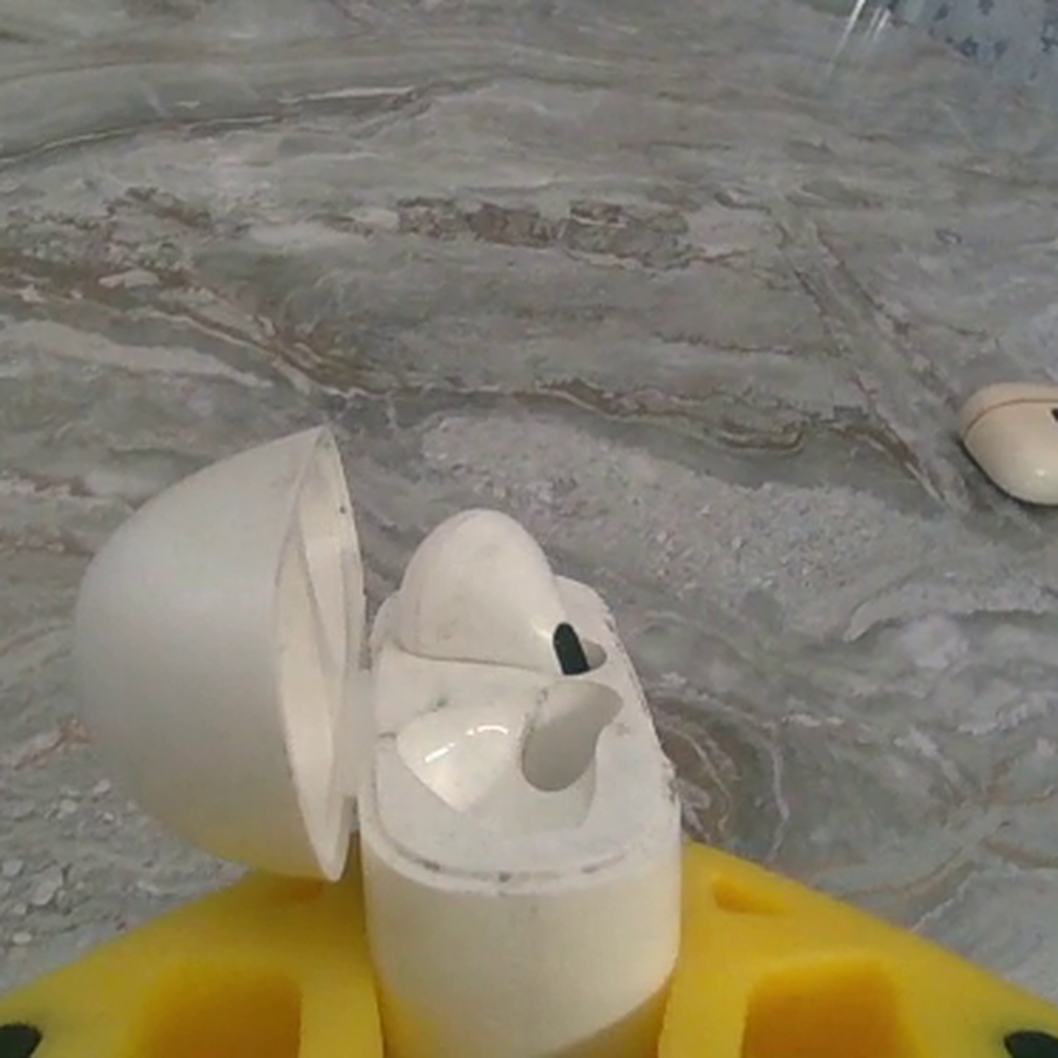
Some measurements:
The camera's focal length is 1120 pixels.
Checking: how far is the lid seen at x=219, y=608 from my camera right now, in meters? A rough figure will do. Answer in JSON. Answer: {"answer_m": 0.06}
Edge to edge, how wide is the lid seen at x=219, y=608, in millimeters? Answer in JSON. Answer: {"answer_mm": 17}
